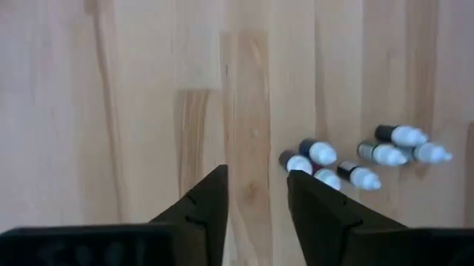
* **fingertip-nearest of the white cap at (x=323, y=155), the white-capped dropper bottle at (x=382, y=154):** the white cap
